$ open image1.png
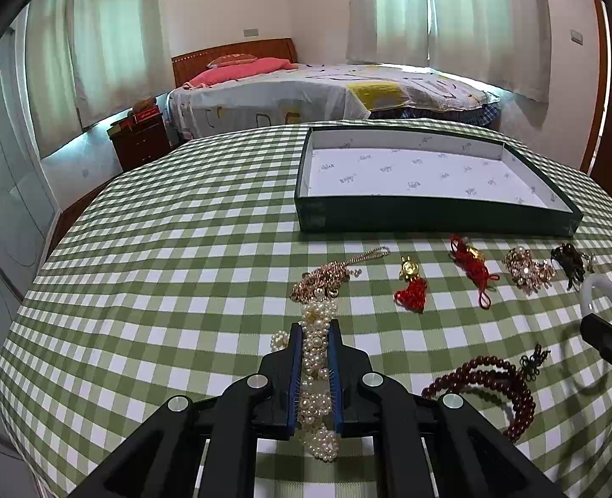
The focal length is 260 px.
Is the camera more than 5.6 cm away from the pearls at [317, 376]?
yes
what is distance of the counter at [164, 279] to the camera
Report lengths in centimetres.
19.9 cm
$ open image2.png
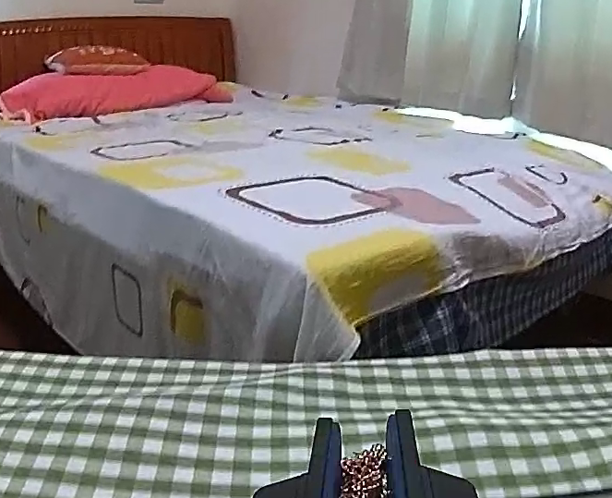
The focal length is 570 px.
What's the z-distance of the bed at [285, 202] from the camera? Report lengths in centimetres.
83.3 cm
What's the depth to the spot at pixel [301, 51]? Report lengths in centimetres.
257.1 cm
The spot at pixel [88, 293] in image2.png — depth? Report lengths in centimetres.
103.4 cm
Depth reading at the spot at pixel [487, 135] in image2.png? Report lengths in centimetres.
181.1 cm
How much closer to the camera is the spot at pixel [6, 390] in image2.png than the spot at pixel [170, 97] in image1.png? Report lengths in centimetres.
123.7 cm
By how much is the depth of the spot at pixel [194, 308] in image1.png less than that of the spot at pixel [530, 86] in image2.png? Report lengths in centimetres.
158.0 cm
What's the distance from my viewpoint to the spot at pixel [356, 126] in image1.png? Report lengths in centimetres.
34.8 cm
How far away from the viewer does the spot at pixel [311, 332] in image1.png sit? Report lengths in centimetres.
12.0 cm
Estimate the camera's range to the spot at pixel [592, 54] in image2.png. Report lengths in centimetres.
155.1 cm
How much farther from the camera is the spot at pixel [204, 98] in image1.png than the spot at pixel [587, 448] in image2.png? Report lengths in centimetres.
81.7 cm
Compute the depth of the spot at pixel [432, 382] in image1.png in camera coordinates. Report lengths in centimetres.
11.8 cm
